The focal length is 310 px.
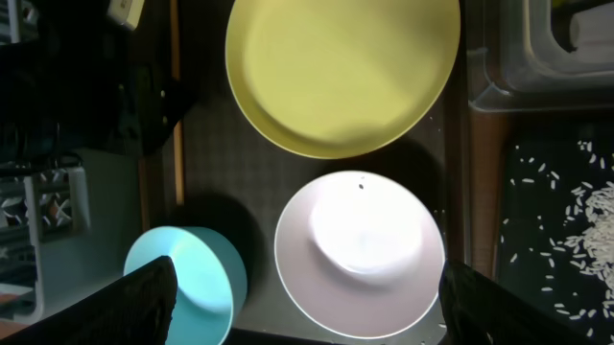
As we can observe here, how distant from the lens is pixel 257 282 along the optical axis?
29.7 cm

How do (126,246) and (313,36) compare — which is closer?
(313,36)

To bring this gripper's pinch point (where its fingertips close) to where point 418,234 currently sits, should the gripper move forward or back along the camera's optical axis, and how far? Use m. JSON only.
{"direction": "forward", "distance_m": 0.145}

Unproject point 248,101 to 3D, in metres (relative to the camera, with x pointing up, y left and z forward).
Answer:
(0.062, 0.049, 0.276)

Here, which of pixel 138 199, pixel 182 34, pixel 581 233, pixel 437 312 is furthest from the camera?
pixel 138 199

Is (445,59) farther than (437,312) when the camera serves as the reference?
No

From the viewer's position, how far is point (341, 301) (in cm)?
25.0

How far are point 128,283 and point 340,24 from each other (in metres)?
0.246

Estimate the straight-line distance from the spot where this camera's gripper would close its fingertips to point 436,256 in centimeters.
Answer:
14.7

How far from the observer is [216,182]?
0.305m

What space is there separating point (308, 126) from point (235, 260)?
0.137 meters

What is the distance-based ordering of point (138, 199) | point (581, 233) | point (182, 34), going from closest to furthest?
1. point (581, 233)
2. point (182, 34)
3. point (138, 199)

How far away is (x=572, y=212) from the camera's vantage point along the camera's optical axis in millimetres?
213

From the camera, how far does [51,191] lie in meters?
0.265

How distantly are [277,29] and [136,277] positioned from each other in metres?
0.249

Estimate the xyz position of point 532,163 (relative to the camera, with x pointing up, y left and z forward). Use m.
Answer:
(0.006, -0.162, 0.219)

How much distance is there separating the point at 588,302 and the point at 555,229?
53 millimetres

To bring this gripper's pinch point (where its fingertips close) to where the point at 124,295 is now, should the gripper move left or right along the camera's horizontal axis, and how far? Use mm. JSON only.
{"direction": "left", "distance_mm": 41}

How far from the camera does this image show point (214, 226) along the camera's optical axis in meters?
0.309

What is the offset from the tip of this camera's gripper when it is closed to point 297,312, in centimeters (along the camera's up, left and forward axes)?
(-9.6, 0.6, 19.0)

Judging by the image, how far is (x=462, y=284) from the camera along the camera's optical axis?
0.082 metres

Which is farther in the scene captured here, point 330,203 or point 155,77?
point 330,203

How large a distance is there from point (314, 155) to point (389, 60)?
0.096 metres

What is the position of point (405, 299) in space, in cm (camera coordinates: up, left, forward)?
(-9.5, -7.5, 22.9)

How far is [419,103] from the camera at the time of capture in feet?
0.772

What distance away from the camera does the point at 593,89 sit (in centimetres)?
20.5

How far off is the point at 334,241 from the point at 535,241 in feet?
0.486
